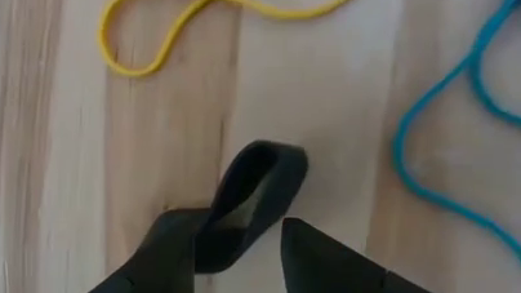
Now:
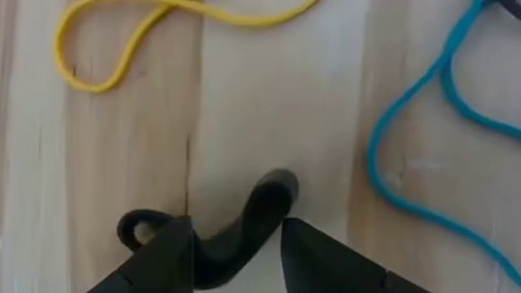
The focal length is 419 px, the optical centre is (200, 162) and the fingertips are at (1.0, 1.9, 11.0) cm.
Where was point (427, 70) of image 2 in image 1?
[456, 66]
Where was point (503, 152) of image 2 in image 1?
out of view
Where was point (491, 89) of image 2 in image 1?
[519, 87]
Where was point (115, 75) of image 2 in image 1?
[155, 61]
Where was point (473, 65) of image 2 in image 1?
[502, 62]
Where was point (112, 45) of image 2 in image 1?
[154, 33]
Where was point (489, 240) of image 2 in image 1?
[507, 231]
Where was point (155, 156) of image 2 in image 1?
[189, 138]
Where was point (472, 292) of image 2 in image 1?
[487, 281]
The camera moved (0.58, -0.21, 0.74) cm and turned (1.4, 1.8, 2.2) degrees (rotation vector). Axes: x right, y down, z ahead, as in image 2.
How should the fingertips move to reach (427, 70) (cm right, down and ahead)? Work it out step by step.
In image 1: (456, 66)
Lens distortion: small
With the camera's turn undone = (456, 66) rotated by (-1.4, -1.8, -2.2) degrees = (433, 69)
Parallax in x = 433 - 427 = 6 px, too small to triangulate
Depth ≈ 10.7 cm
Right of the camera = (x - centre x) × depth / focal length = (427 - 200) × 10.7 / 419 = 5.8 cm
Down from the camera = (y - centre y) × depth / focal length = (70 - 162) × 10.7 / 419 = -2.3 cm
Offset = (right, down, depth) - fingertips = (5.8, -2.3, 10.7) - (1.0, 1.9, 11.0) = (4.8, -4.2, -0.3) cm
Is that point where the fingertips would close? no
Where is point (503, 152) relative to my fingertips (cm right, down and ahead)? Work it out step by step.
In image 1: out of view, so can't triangulate
Depth ≈ 10.6 cm
Right of the camera = (x - centre x) × depth / focal length = (503 - 200) × 10.6 / 419 = 7.7 cm
Down from the camera = (y - centre y) × depth / focal length = (152 - 162) × 10.6 / 419 = -0.3 cm
Offset = (right, down, depth) - fingertips = (7.7, -0.3, 10.6) - (1.0, 1.9, 11.0) = (6.7, -2.2, -0.4) cm
Is that point where the fingertips would close? no
